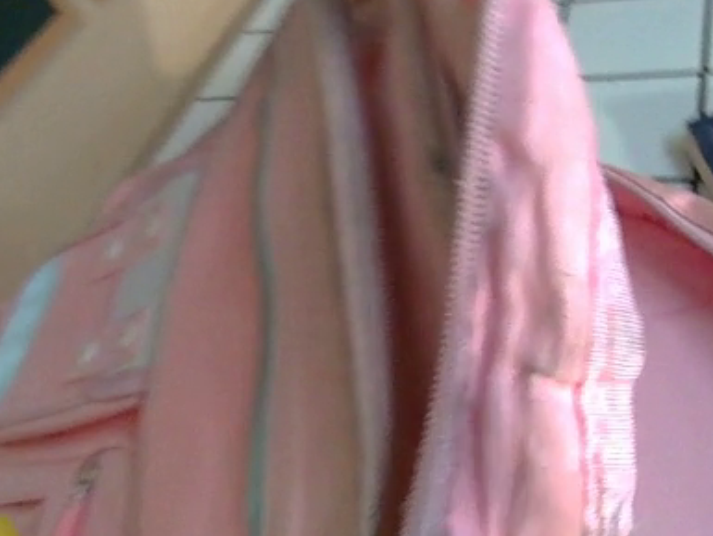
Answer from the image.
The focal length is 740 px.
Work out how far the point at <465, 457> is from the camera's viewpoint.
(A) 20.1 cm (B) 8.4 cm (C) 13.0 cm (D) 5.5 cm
(C) 13.0 cm
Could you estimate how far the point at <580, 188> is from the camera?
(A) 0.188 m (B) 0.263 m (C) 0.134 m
(C) 0.134 m
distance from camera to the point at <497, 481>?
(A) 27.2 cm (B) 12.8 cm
(B) 12.8 cm
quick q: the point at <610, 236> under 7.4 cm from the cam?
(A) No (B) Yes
(A) No
